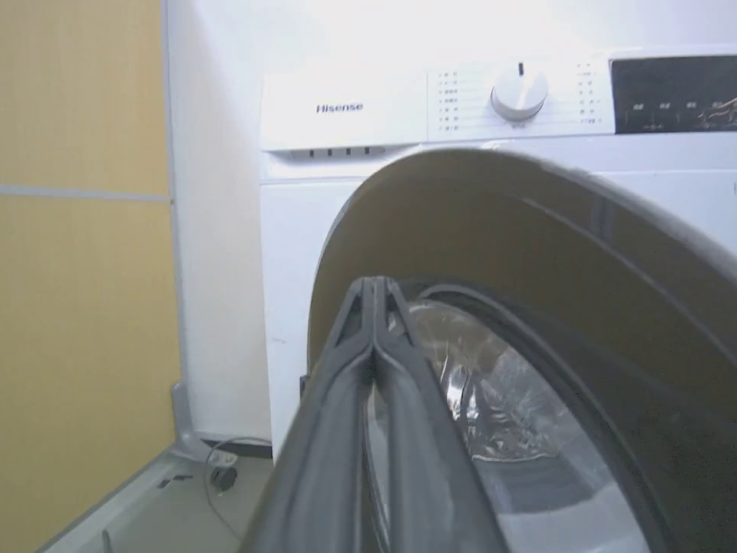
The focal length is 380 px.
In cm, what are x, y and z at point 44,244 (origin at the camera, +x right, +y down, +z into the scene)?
(-66.0, -6.5, 76.3)

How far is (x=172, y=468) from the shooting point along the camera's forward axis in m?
1.09

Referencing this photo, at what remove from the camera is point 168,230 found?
1.06 metres

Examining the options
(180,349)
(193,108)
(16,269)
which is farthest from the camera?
(180,349)

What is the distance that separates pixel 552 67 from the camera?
0.40m

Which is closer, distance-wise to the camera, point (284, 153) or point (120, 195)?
point (284, 153)

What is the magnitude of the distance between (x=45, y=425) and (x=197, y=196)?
1.989ft

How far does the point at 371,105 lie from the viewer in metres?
0.44

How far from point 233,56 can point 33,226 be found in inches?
21.62

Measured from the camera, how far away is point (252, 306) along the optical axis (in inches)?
41.47

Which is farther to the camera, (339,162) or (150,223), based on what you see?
(150,223)

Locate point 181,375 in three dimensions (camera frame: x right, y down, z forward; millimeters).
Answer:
(-550, 293, 1122)

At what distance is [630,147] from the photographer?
0.38 meters

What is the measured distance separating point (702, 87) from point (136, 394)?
1247 mm

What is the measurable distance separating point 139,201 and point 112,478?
690mm

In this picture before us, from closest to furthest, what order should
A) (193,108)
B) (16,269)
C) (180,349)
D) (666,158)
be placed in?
(666,158) → (16,269) → (193,108) → (180,349)

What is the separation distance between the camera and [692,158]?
1.208 feet

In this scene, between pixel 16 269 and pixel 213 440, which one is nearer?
pixel 16 269

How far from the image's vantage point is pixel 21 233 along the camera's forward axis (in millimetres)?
718

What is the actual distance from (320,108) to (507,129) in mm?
220

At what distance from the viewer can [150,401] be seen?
1.03 m

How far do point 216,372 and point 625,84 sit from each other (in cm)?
112.2

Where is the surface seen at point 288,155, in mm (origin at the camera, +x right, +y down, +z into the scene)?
(-98, -146, 456)
